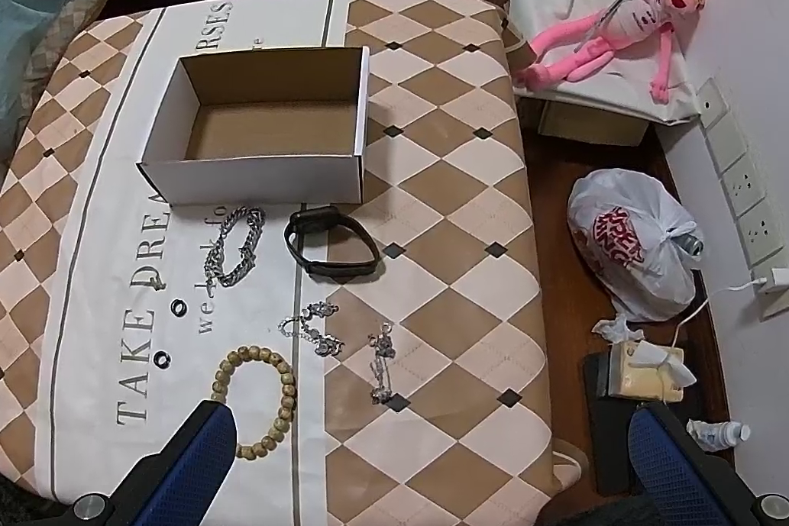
Q1. Would you mind estimating how wide the black wristband is?
A1. Around 6.8 centimetres

Q2. how far between the cardboard box @ (263,125) and the white plastic bag @ (624,218)
A2. Around 55.6 centimetres

Q3. From the camera, how far is the black wristband?
A3. Around 35.3 centimetres

